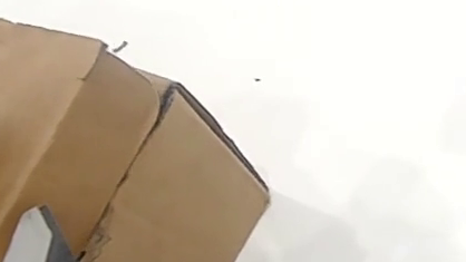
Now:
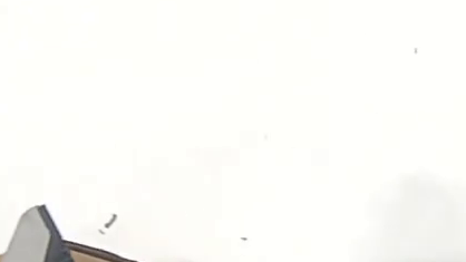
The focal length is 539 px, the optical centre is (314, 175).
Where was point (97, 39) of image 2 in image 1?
out of view
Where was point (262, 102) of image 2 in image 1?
out of view
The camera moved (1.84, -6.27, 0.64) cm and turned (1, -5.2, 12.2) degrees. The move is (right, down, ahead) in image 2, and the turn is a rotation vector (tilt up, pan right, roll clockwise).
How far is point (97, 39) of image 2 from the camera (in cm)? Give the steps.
Match in image 1: out of view, so can't triangulate
Depth ≈ 31.3 cm
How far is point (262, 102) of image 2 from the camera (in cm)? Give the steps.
Match in image 1: out of view, so can't triangulate
Depth ≈ 25.6 cm
